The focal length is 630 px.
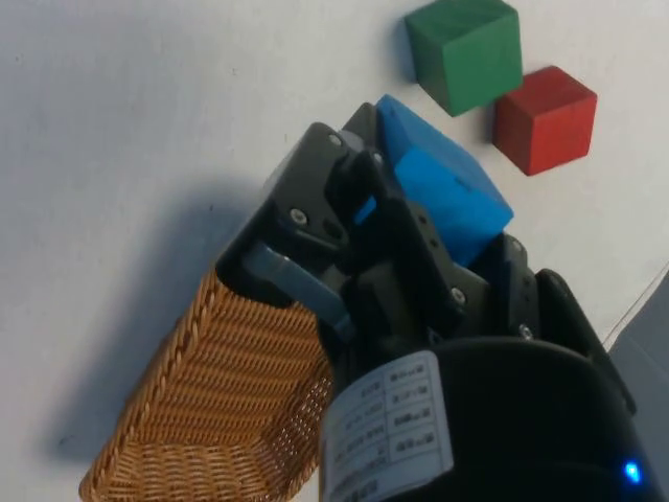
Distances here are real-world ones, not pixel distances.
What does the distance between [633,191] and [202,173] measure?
15.53 inches

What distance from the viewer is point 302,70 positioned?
38.9 cm

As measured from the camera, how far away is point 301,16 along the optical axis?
36.8 centimetres

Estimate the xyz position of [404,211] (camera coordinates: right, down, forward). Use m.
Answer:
(0.017, -0.013, 0.162)

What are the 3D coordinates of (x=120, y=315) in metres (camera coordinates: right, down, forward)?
(-0.155, 0.038, 0.459)

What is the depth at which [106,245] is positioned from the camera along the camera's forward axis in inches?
16.46

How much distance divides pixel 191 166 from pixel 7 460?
299mm

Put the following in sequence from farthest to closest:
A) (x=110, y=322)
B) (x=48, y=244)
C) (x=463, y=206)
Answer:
(x=110, y=322) > (x=48, y=244) > (x=463, y=206)

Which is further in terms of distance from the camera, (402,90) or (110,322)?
(110,322)

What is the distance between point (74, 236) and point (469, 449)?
36.0 cm

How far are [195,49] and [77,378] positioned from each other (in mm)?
268

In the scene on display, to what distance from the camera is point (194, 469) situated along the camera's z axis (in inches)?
21.91

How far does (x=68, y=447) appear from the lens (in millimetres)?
528

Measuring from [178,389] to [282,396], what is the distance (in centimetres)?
9.9

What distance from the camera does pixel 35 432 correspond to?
50.3cm

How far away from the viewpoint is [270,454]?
1.934ft

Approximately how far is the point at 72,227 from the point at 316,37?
0.627ft

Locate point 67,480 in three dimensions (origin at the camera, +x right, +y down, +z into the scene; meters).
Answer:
(-0.232, 0.189, 0.554)

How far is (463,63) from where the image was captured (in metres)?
0.367

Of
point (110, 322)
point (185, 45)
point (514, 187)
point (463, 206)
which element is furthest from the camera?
point (514, 187)

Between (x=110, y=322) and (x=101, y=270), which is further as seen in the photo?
(x=110, y=322)

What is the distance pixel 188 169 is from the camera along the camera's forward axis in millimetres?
404

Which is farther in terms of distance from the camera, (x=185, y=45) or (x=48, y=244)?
(x=48, y=244)
